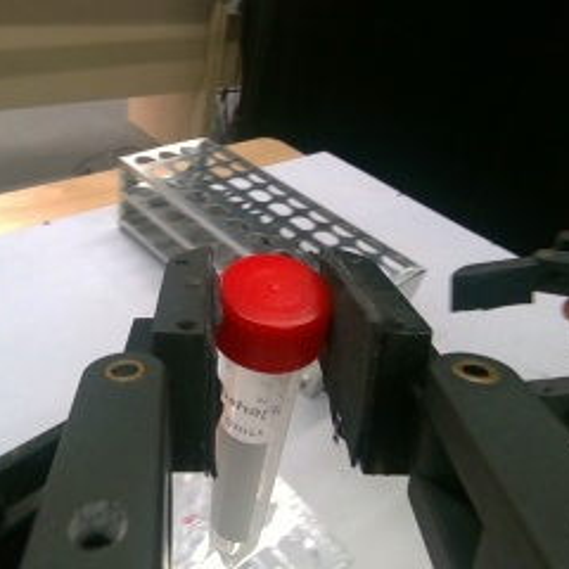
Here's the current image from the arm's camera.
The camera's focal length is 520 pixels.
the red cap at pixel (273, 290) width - 2.0 cm
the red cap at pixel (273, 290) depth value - 10.4 cm
